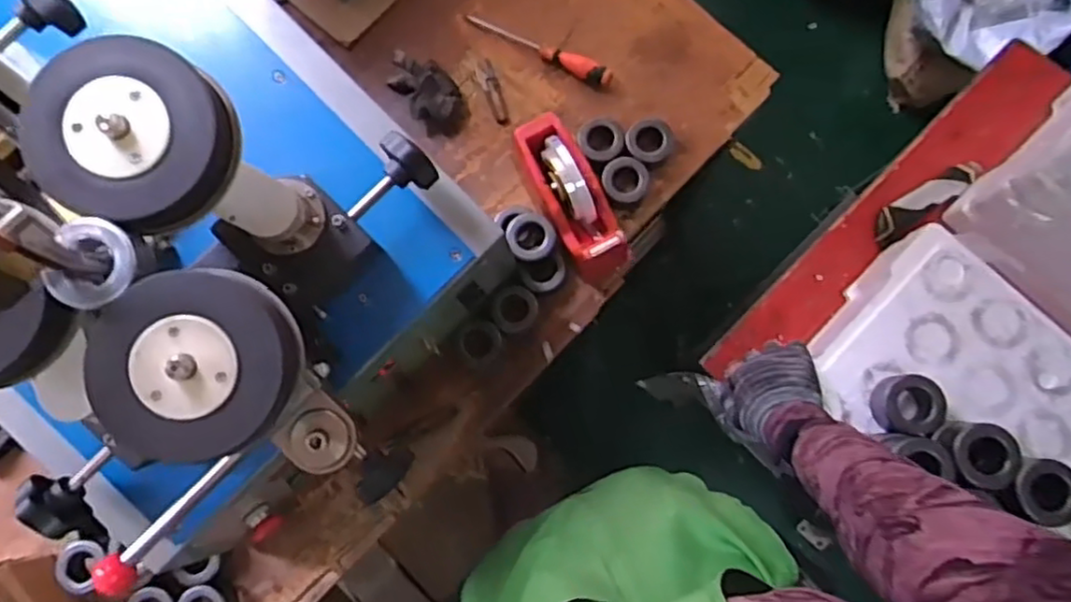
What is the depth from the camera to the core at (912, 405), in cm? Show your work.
Edges: (869, 405), (947, 405)
Physical size parallel to the image plane: about 8.1 cm
Size in pixels = 947 - 869 = 78 px
Focal length: about 680 px
Depth = focal length * physical size / size in pixels = 680 * 8.1 / 78 = 70.6 cm
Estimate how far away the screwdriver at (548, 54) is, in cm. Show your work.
Edges: (469, 14), (607, 85)
Physical size parallel to the image plane: about 21.3 cm
Size in pixels = sqrt((607 - 469)^2 + (85 - 14)^2) = 155 px
Depth = focal length * physical size / size in pixels = 680 * 21.3 / 155 = 93.4 cm
